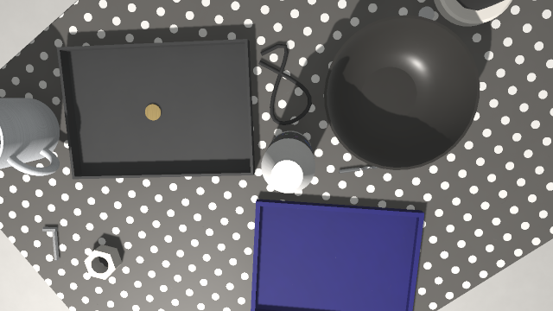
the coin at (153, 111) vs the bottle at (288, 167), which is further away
The coin.

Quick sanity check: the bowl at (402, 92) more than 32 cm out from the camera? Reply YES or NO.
YES.

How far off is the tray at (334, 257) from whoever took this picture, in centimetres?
51.9 cm.

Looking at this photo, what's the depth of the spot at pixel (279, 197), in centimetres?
51.3 cm.

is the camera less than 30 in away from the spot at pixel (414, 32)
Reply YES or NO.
YES.

